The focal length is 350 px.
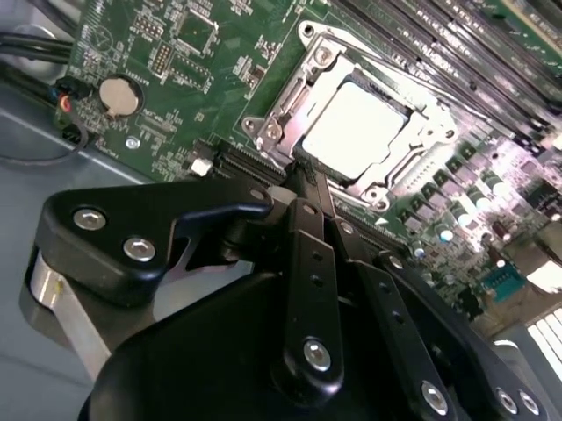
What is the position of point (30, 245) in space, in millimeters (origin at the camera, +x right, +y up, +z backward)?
(-105, -16, -145)

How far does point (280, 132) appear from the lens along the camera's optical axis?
0.188 meters

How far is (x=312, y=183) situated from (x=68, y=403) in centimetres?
11.9

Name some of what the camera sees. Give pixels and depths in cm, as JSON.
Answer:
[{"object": "cpu", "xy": [356, 132], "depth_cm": 18.5}, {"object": "metal-framed socket", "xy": [290, 97], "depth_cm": 17.8}, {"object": "green motherboard", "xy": [176, 79], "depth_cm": 18.2}]

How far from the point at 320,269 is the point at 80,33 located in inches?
6.76

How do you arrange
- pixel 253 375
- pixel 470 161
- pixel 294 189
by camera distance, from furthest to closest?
pixel 470 161 → pixel 294 189 → pixel 253 375

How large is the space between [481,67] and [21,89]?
25.4cm

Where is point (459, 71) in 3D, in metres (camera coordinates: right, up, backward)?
(0.089, 0.068, -0.172)

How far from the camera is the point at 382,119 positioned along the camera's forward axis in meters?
0.181

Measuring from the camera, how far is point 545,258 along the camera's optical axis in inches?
8.02

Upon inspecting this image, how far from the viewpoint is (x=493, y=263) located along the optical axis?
241 millimetres

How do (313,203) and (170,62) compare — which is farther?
(170,62)

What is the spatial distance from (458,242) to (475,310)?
5.1 centimetres

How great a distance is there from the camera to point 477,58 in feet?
0.550

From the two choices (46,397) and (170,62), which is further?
(170,62)

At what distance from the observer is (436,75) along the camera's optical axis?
174mm

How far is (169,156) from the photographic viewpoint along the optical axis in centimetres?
20.7

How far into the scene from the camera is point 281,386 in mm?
62
